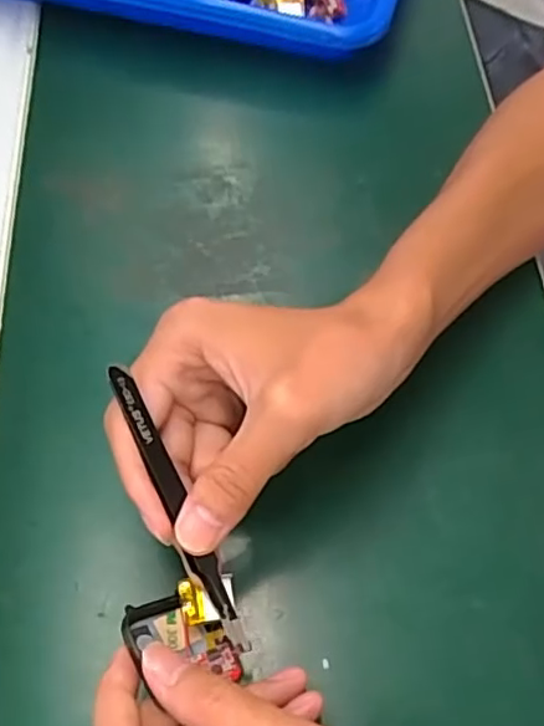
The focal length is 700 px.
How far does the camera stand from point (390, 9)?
20.00 inches

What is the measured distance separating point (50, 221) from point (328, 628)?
0.908 feet

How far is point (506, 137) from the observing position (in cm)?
38.8

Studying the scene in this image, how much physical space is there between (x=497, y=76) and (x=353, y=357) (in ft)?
2.319

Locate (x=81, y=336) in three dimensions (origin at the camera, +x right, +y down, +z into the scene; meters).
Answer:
(-0.100, -0.009, 0.374)

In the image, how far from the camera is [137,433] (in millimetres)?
267

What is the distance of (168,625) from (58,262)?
8.78 inches

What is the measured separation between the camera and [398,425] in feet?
1.139

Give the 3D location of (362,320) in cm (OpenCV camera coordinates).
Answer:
(3.6, -1.3, 29.1)

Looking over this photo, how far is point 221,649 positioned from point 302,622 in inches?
2.01

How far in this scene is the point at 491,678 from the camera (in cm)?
27.7

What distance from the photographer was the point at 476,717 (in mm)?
268

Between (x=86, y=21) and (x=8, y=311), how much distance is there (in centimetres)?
25.7

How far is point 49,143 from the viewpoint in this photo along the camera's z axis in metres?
0.463

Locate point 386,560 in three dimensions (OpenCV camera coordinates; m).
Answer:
(0.052, 0.092, 0.307)

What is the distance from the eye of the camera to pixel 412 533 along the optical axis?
31.5cm

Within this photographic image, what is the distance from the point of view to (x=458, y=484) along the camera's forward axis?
331 mm
